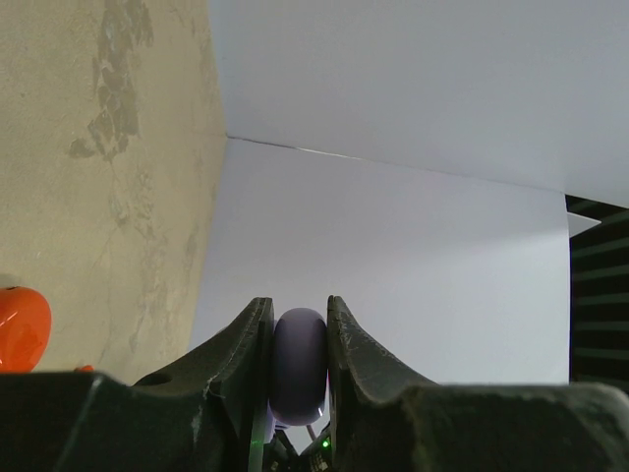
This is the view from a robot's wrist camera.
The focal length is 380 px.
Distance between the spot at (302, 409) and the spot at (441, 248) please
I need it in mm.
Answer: About 884 mm.
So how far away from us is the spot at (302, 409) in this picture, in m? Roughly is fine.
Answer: About 0.12 m.
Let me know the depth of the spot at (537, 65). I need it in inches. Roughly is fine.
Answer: It's about 24 in away.
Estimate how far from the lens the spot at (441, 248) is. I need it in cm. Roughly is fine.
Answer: Close to 95 cm.
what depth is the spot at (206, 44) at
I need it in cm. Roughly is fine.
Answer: It's about 57 cm away.
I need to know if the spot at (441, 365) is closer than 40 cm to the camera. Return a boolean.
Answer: False
